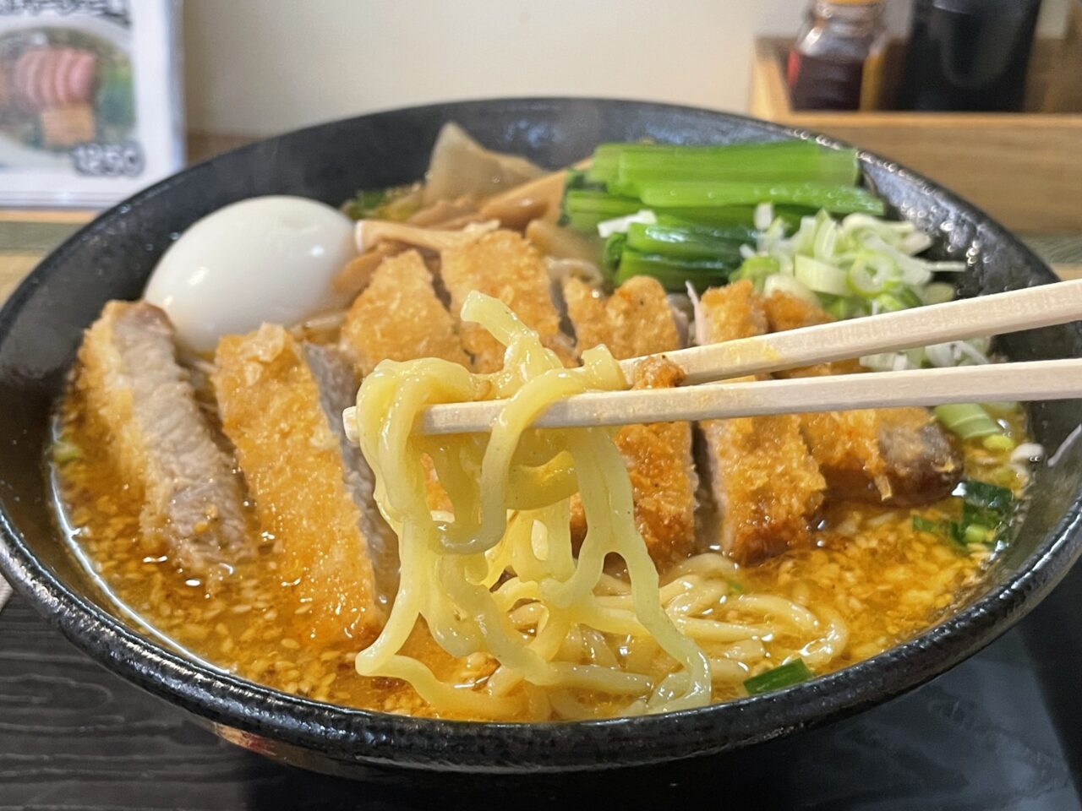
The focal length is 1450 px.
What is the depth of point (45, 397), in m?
0.34
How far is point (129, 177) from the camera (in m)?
0.49
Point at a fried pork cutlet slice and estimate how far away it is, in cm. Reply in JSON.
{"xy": [304, 474], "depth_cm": 31.1}
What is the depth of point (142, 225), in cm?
37.8
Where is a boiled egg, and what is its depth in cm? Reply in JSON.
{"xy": [252, 267], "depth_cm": 36.6}
